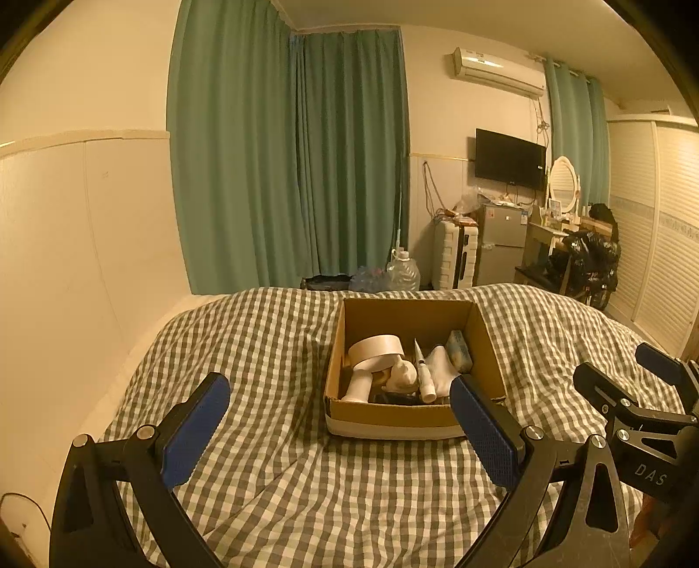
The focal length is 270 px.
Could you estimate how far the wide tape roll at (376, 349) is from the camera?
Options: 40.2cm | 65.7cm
40.2cm

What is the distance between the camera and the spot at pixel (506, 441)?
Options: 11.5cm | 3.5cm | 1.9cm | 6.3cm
6.3cm

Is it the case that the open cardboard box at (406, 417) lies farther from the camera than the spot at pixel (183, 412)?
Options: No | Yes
Yes

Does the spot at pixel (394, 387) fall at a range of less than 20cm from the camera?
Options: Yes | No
No

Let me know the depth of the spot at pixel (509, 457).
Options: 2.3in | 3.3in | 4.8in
2.3in

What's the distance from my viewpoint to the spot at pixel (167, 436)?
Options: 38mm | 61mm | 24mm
61mm

